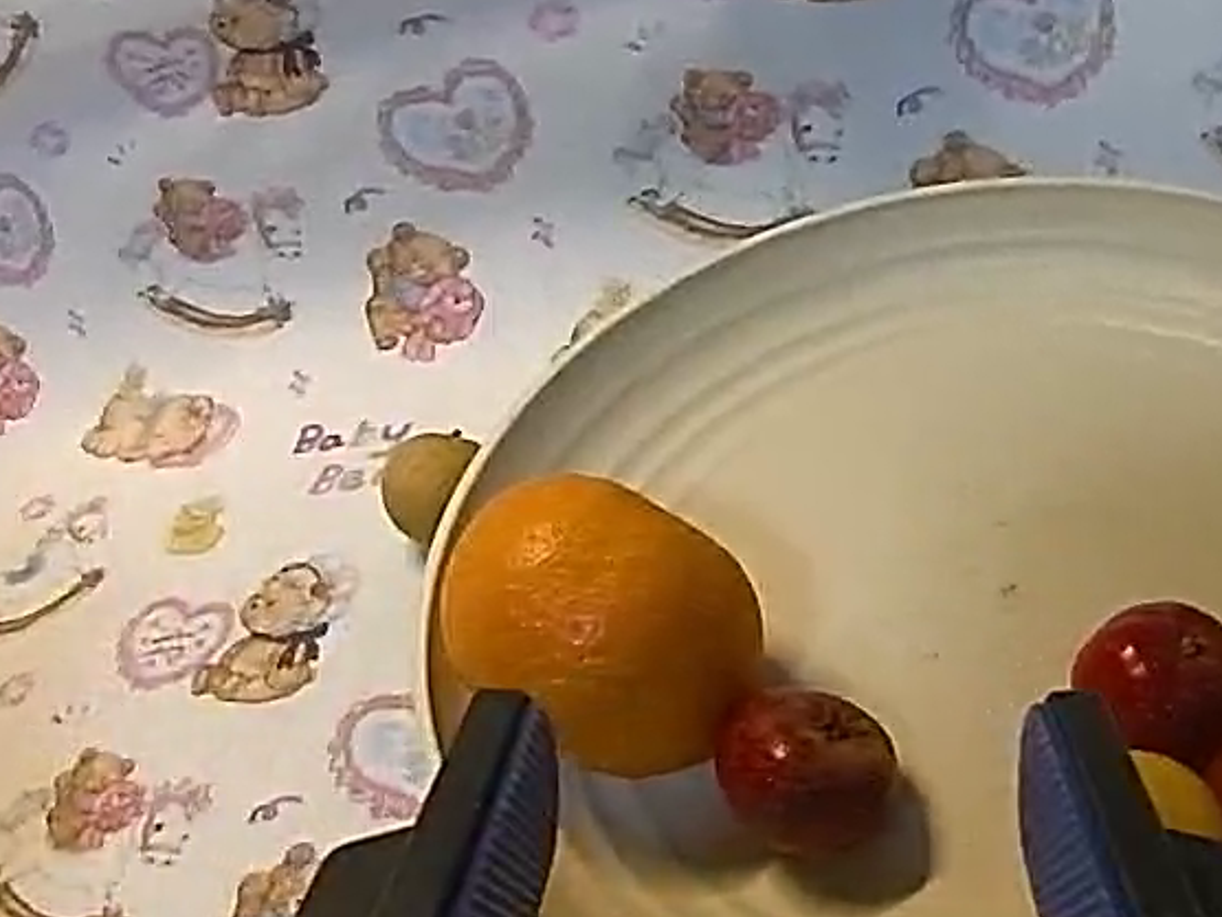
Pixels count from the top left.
Which direction, right or left, would a robot push the small red apple to get it to the cream plate at (1009, 214)?
Right.
Is a finger opening of 0.058 metres too small for the small red apple? Reply YES or NO.
NO.
To bring the cream plate at (1009, 214) over to the small red apple, does the robot need to move it down or up in the image?
Down.
Does the cream plate at (1009, 214) have to move farther from or closer to the camera to get to the small red apple?
Closer.
